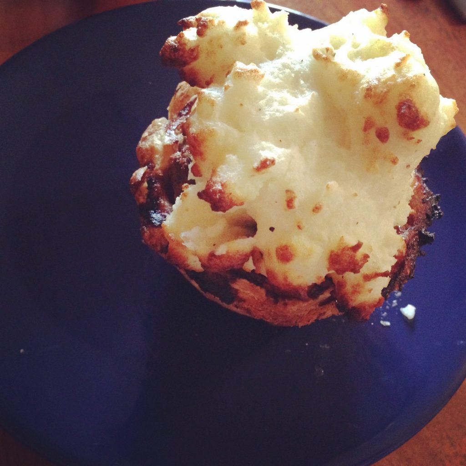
depth of the golden brown crust
Use cm. 24.1
distance camera pixel [318, 212]
Use cm. 21.2
how far away is pixel [128, 206] from the camera in this shot
Use cm. 28.1
Okay, pixel [302, 223] versus pixel [219, 363]: which one's closer to the camera? pixel [302, 223]
Please compute the straight-line distance between pixel [318, 212] and the golden brown crust near [261, 286]. Use cm. 3.8
Estimate, in the real 3D scene, the distance from pixel [128, 206] to pixel [302, 223]. Use cm. 8.8
